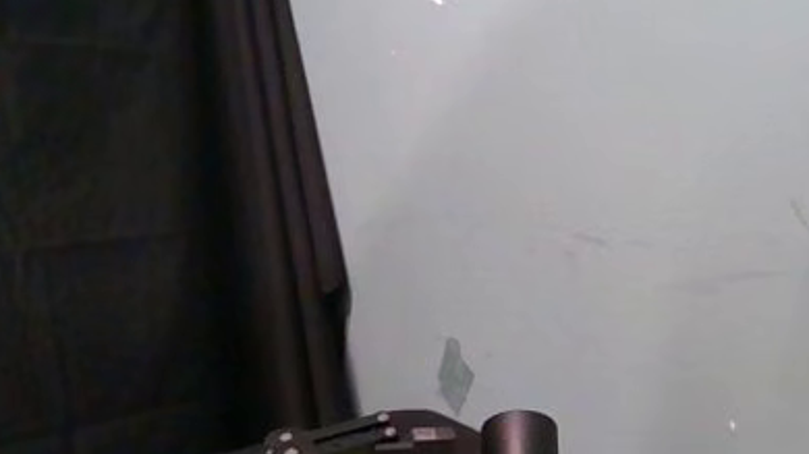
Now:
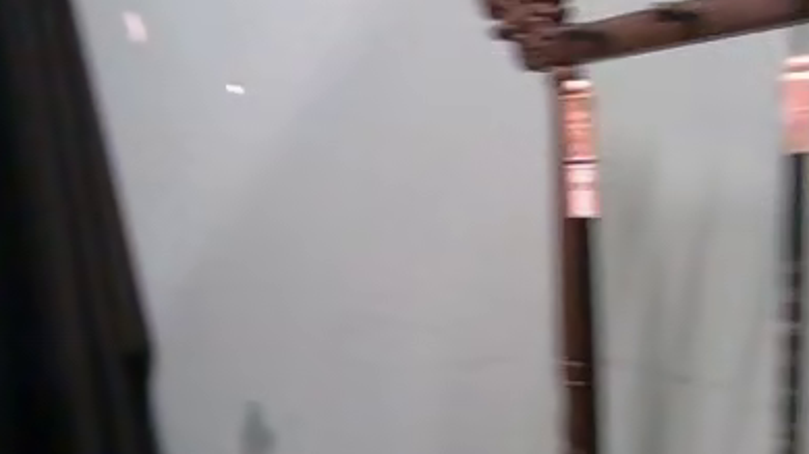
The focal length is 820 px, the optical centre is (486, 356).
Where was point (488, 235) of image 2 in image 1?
[736, 129]
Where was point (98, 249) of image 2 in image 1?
[296, 187]
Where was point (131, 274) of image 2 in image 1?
[327, 213]
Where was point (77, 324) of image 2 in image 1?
[277, 262]
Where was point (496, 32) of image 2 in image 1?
out of view
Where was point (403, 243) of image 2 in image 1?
[628, 150]
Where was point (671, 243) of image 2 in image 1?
out of view
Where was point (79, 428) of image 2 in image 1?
[279, 366]
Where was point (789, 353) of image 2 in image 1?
out of view
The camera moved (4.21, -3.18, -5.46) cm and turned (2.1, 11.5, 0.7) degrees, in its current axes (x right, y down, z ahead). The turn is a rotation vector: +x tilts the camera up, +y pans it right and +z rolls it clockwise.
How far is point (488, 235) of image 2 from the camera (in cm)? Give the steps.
Same point in image 1: (736, 129)
Lens distortion: small
With the camera's turn undone = (736, 129) rotated by (-2.1, -11.5, -0.7) degrees = (560, 167)
Disparity in x = 560 - 488 = 72 px
Pixels from centre = 560 - 486 = 74 px
Depth = (focal length · move right - pixels from centre · move ahead) / disparity = (820 · 4.21 - 74 · (-5.46)) / 72 = (3452.2 - (-404.04)) / 72 = 3856.24 / 72 = 53.6 cm
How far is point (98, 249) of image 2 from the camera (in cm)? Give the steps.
Same point in image 1: (296, 187)
Lens distortion: small
With the camera's turn undone = (296, 187) rotated by (-2.1, -11.5, -0.7) degrees = (112, 211)
Disparity in y = 211 - 249 = -38 px
Pixels from centre = 211 - 356 = -145 px
Depth = (focal length · move down - pixels from centre · move ahead) / disparity = (820 · (-3.18) - (-145) · (-5.46)) / (-38) = (-2607.6 - 791.7) / (-38) = -3399.3 / (-38) = 89.5 cm
